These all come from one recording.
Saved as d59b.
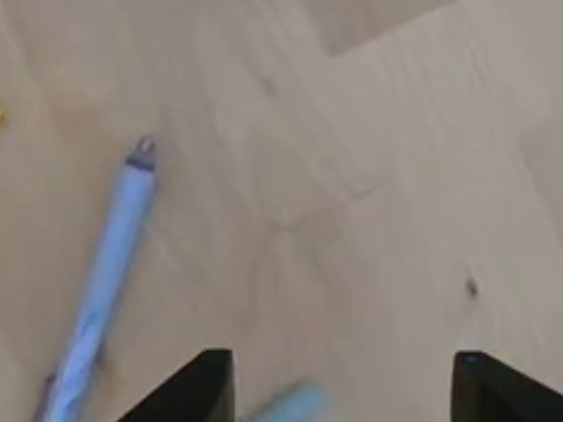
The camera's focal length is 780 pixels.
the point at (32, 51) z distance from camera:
10.2 in
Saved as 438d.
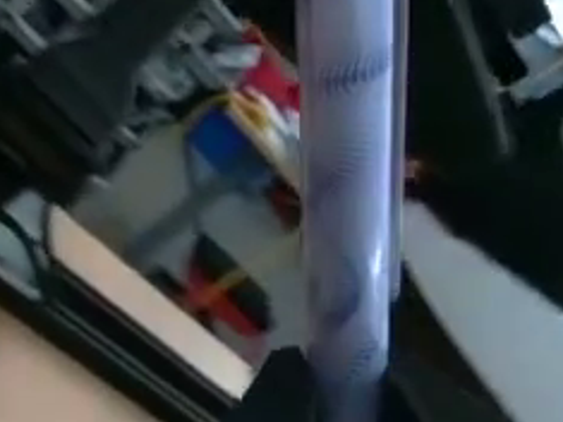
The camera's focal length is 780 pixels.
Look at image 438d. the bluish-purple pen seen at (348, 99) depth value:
3.5 in
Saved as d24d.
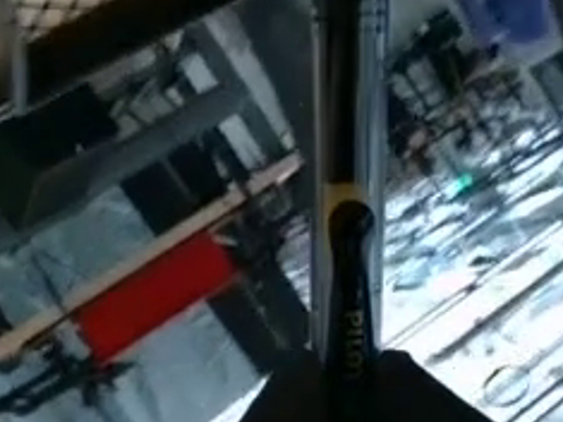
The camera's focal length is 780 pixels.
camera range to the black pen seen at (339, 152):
3.6 in
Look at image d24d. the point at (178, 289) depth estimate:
85.5 in
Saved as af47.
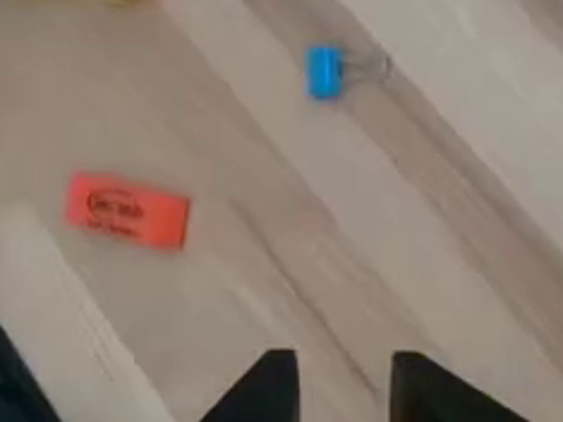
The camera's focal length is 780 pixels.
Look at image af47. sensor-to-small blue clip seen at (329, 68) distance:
9.8 in
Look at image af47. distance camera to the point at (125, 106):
11.3 in
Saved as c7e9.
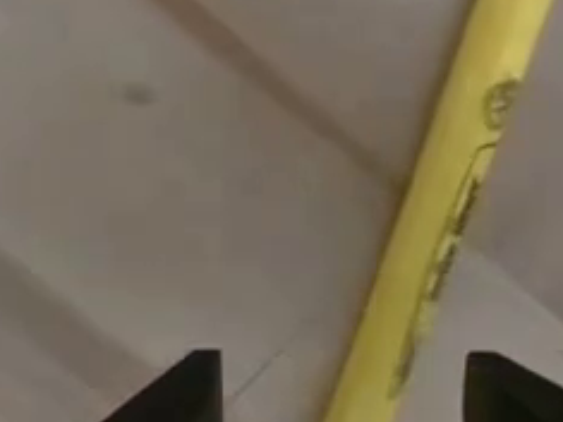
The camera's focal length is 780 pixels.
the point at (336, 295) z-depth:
4.8 in
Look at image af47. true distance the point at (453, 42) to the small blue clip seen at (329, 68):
1.5 in
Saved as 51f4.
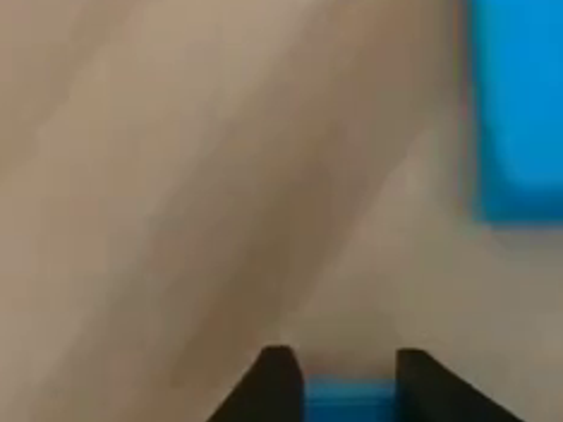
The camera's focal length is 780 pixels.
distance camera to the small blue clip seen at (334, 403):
4.1 in
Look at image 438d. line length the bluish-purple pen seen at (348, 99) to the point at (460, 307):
13.1 in
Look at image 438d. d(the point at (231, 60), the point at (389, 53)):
81.2 in
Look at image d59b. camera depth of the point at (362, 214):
10.5 in
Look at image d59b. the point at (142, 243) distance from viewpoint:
10.3 in
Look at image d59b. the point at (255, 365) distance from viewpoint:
10.5 in
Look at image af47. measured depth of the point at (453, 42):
9.4 in
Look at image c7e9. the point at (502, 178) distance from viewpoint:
4.6 in
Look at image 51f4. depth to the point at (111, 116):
4.6 in
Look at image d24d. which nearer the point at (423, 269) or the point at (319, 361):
The point at (319, 361)
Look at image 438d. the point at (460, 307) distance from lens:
16.0 in
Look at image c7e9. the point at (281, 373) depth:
4.9 in
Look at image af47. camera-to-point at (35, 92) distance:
12.0 in
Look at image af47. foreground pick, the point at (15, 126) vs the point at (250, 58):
The point at (250, 58)
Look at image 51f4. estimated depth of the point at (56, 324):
4.5 in
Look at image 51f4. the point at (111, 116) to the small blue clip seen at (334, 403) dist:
2.1 in
